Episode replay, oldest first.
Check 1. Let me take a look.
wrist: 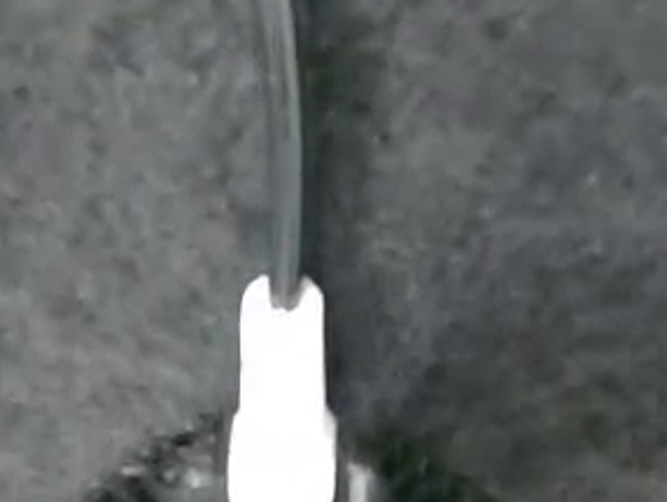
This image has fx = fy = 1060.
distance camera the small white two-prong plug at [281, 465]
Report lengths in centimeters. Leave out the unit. 10.6
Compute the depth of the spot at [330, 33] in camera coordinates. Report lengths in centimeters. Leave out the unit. 8.8
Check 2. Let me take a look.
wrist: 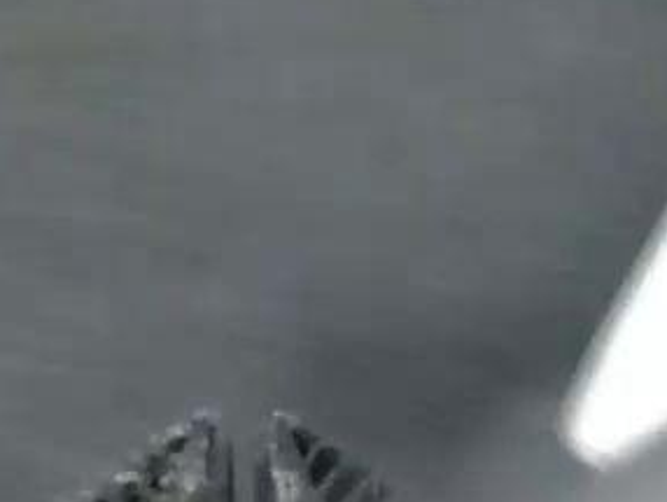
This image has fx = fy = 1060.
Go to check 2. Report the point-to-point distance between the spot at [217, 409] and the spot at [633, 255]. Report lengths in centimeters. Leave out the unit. 6.1
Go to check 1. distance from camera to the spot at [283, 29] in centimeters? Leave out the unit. 8.5
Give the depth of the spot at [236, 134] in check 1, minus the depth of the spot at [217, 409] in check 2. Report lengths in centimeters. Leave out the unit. -4.5
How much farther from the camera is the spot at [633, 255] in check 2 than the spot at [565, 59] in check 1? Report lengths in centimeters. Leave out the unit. 6.2
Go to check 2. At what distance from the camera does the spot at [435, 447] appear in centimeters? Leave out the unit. 14.4
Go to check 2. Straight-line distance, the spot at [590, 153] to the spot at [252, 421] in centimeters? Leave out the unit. 6.0
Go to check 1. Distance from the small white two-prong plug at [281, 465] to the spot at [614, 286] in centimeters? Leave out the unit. 3.7
